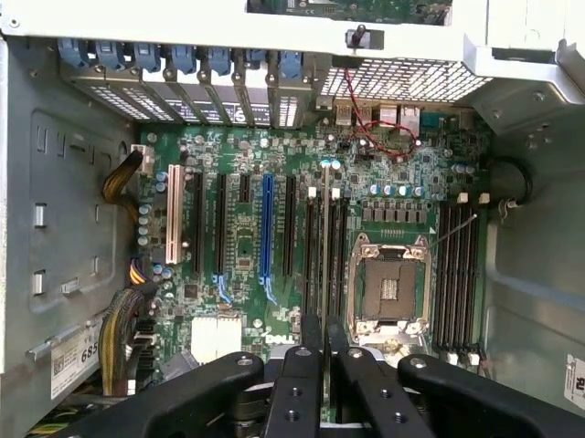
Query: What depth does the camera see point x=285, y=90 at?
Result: 22.4 cm
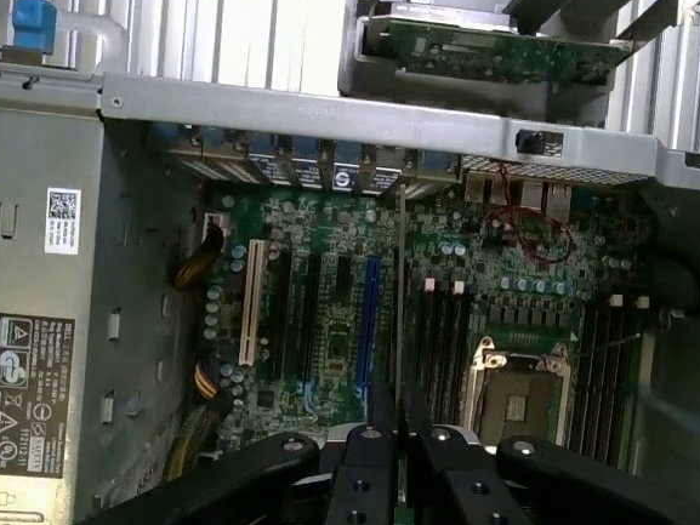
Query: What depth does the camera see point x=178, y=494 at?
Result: 8.3 cm
